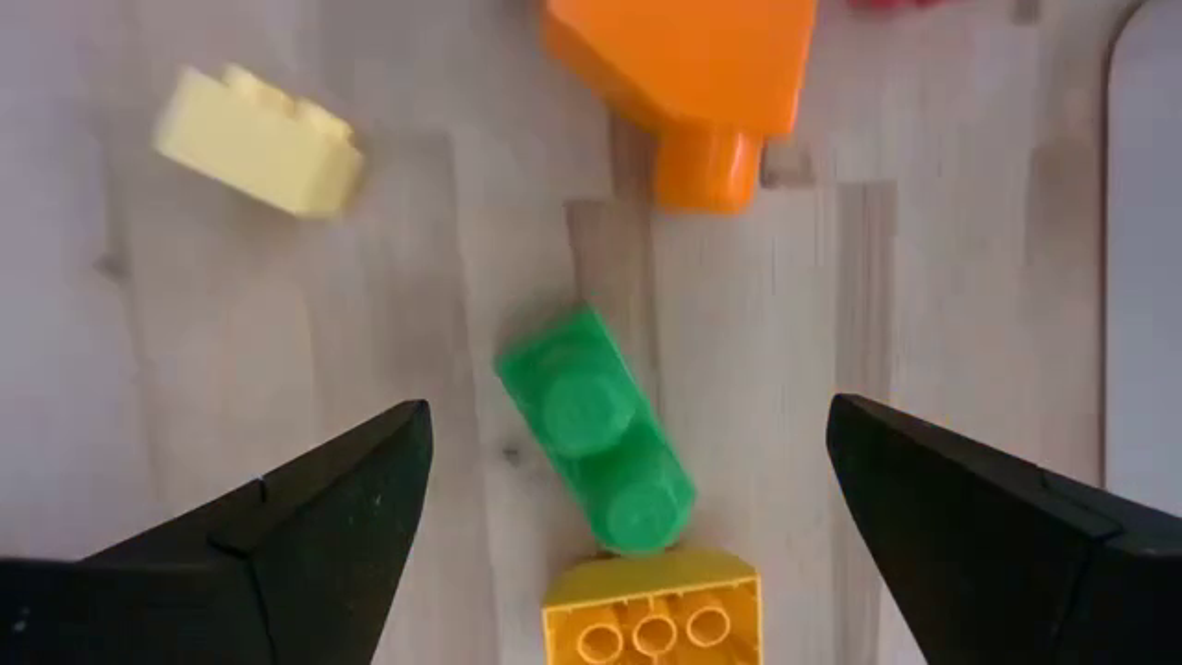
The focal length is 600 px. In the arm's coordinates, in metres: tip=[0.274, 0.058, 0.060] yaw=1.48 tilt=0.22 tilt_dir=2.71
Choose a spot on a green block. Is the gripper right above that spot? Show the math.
Green block: pixel (564, 372)
Going straight down, the gripper lands at: (624, 384)
Error right in the image ≈ -0.014 m
Error up in the image ≈ 0.003 m
Image right, in the arm's axes = (cos(yaw), sin(yaw)) = (cos(1.48), sin(1.48)) = (0.091, 0.996)
Image up, in the arm's axes = (-sin(yaw), cos(yaw)) = (-0.996, 0.091)
Move = error right * image right + error up * image up = -0.014 * (0.091, 0.996) + 0.003 * (-0.996, 0.091) = (-0.004, -0.014) m
New position = tip + move = (0.274, 0.058) + (-0.004, -0.014) = (0.270, 0.044) m
Distance to move = sqrt((-0.004)^2 + (-0.014)^2) = 0.015 m
Lined up (within 0.02 m)? 0.015 < 0.02, so yes
